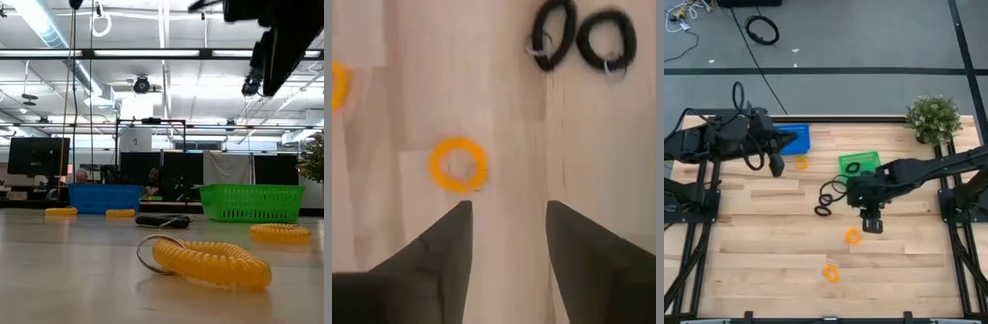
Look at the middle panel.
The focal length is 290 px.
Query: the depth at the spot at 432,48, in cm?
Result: 25.8 cm
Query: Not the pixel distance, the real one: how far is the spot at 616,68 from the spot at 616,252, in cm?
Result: 21.5 cm
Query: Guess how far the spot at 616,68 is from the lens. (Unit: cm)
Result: 24.5 cm
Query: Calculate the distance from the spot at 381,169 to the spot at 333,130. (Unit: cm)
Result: 6.0 cm
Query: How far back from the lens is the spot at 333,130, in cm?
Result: 26.9 cm
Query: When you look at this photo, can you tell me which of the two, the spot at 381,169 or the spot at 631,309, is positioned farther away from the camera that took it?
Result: the spot at 381,169
